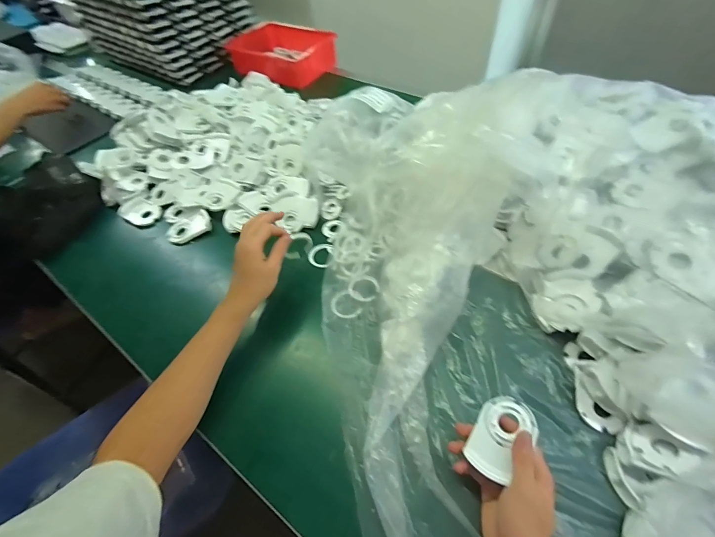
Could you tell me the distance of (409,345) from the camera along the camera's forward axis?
0.473 meters

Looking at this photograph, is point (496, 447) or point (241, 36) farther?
point (241, 36)

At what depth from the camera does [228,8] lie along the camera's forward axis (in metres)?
1.130

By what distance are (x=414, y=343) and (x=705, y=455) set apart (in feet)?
1.010

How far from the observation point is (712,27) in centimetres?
163.1

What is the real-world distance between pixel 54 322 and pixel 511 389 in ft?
5.862

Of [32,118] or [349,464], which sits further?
[32,118]

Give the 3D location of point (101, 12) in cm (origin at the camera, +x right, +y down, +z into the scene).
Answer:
(-82.0, -82.0, 111.2)

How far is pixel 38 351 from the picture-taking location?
1.444m

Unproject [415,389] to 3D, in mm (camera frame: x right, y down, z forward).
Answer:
(76, 158, 455)

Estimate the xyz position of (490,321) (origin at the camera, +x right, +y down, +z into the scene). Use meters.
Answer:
(0.195, 0.078, 0.511)

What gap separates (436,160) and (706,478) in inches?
17.85

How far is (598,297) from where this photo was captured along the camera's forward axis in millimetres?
468

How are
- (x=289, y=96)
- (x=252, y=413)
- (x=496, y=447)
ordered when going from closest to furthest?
(x=496, y=447)
(x=252, y=413)
(x=289, y=96)

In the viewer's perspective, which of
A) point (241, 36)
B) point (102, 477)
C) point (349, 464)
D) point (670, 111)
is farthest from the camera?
point (241, 36)

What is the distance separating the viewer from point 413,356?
47.3cm

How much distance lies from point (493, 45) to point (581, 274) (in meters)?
0.990

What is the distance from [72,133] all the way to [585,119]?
138.2 centimetres

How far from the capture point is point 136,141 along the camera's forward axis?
837mm

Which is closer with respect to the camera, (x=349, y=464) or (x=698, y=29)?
(x=349, y=464)

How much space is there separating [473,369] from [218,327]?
1.142 ft

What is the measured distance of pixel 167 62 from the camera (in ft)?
3.519

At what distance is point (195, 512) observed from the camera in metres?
0.936
